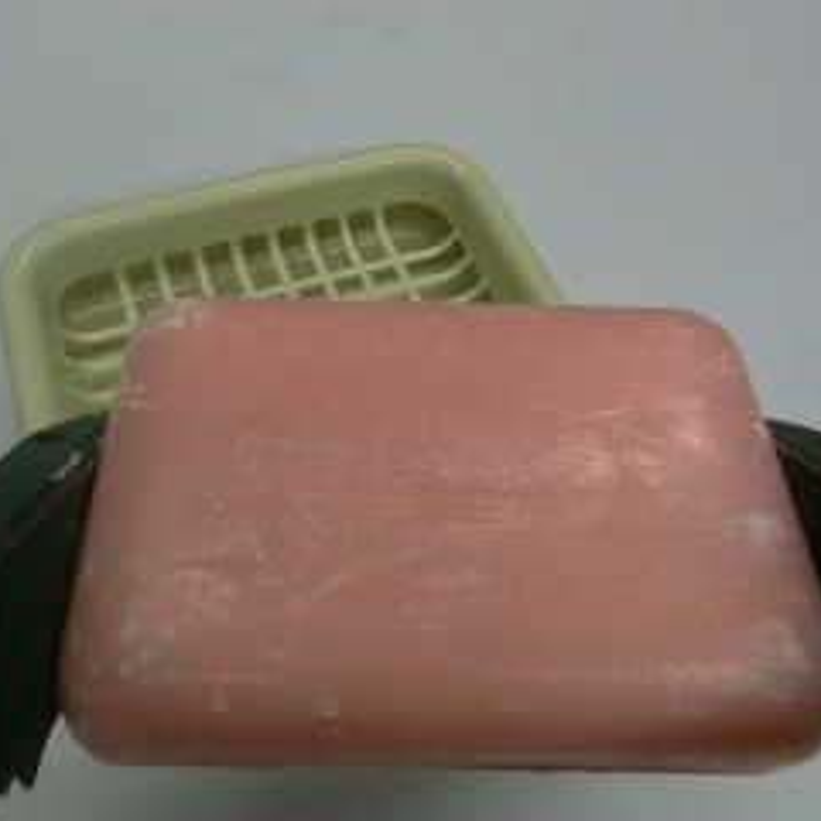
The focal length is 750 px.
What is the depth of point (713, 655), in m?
0.067
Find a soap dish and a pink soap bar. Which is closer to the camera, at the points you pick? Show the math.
Soap dish: pixel (381, 224), depth ≈ 19.8 cm
Pink soap bar: pixel (446, 559), depth ≈ 7.0 cm
Depths: 7.0 < 19.8
Closer: pink soap bar
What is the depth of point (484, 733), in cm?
6.5
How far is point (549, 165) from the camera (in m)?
0.240
